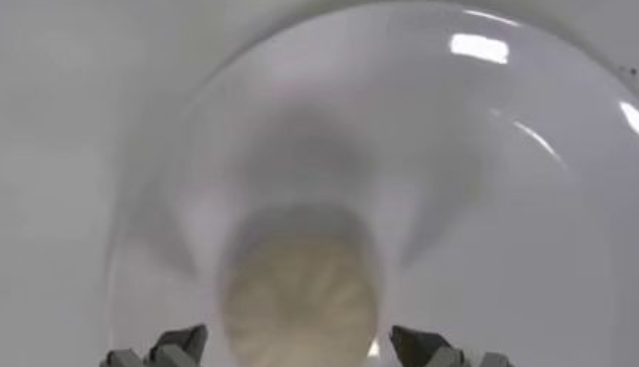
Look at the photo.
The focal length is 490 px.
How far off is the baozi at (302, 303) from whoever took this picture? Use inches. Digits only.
10.1
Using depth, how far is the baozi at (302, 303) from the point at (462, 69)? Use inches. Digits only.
5.9
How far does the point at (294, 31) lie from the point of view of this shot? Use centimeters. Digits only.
25.0
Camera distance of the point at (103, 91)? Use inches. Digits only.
10.3
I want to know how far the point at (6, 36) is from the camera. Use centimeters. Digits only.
25.9
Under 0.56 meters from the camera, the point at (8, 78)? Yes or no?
yes
